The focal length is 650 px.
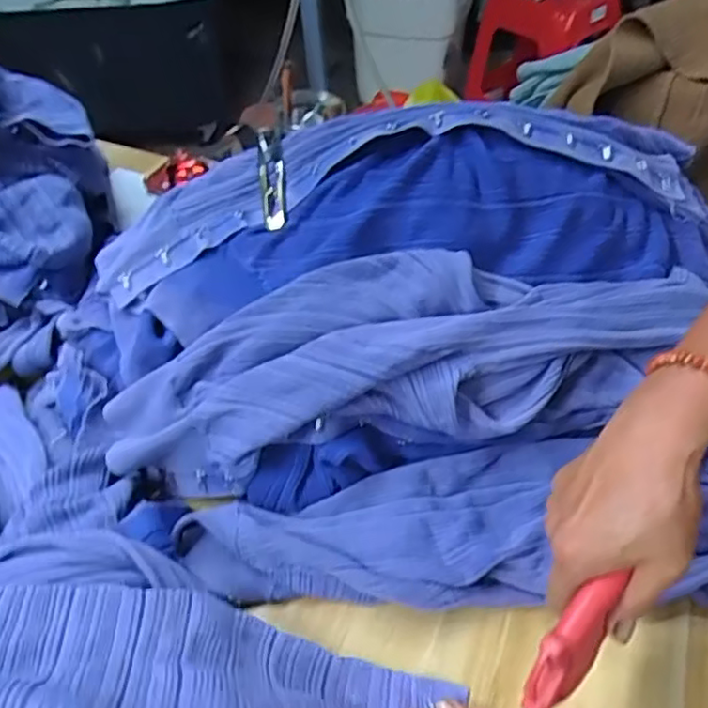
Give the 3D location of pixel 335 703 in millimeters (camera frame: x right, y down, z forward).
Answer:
(-12, 233, 430)

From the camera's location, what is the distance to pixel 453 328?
47.8 cm

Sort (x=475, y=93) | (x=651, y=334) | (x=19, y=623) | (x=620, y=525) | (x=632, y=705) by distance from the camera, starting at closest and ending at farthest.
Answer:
(x=620, y=525)
(x=19, y=623)
(x=632, y=705)
(x=651, y=334)
(x=475, y=93)

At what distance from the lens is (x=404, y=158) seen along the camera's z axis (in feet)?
1.762

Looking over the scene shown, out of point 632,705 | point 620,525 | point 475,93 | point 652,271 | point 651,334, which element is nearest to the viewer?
point 620,525

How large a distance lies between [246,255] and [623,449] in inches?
13.13

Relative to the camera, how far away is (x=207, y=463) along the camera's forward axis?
0.507 meters

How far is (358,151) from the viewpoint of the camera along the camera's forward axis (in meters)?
0.537

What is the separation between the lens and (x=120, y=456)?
0.511 metres

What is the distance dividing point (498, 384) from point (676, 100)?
1.529ft

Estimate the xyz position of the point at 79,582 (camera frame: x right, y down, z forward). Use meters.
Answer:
(-0.174, 0.145, 0.408)

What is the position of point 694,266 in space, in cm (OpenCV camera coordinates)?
(32.4, -8.4, 61.4)

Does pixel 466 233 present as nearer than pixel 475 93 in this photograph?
Yes

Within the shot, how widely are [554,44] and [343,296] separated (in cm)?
186.7

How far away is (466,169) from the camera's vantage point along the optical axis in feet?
1.768

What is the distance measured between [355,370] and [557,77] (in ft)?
2.361

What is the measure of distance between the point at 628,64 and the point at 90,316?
2.113 ft

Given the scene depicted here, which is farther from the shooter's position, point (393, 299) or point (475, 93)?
point (475, 93)

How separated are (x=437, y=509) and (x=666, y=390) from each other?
0.674 feet

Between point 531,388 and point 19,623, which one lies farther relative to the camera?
point 531,388

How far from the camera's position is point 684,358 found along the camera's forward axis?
355 mm

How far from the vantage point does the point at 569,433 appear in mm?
526

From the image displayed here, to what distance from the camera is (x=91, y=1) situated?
182.0cm
